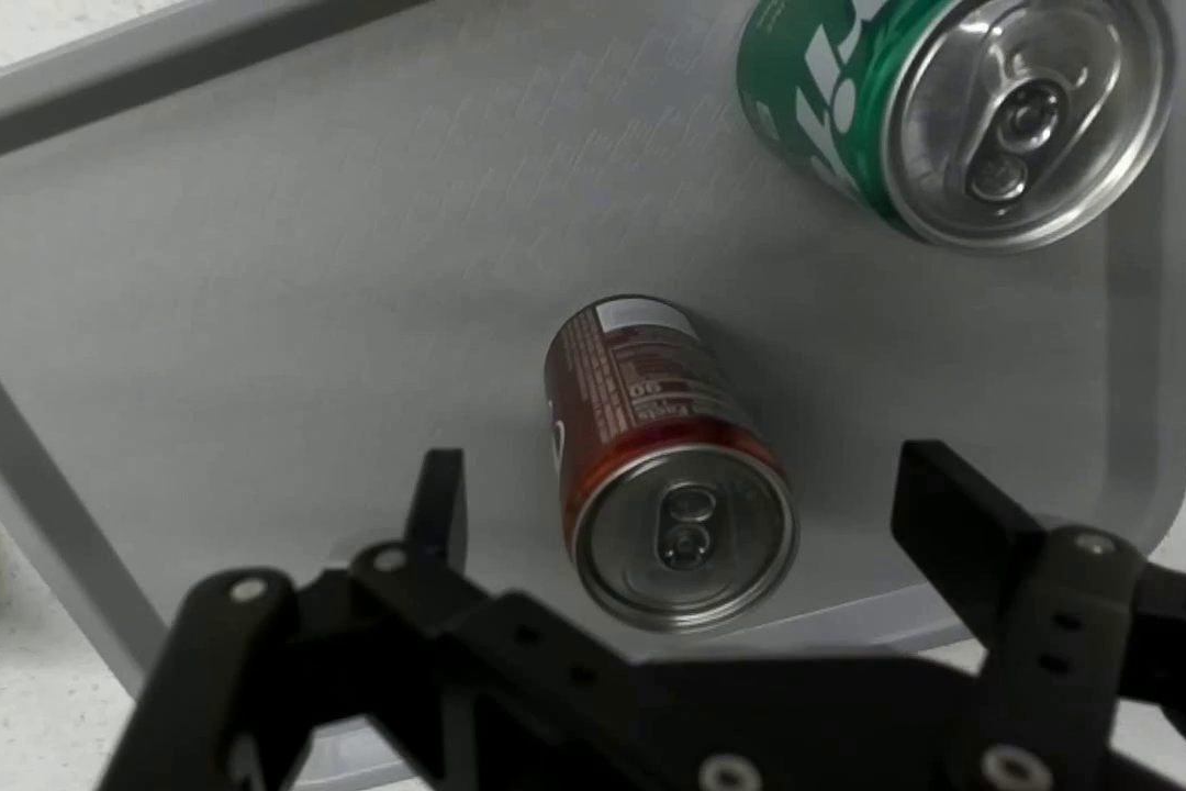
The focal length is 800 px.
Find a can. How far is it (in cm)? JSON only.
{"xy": [677, 496], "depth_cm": 18.7}
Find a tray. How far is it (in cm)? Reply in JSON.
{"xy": [227, 243], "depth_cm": 26.1}
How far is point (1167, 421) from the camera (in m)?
0.284
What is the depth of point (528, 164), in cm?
25.3
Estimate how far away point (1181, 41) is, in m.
0.227
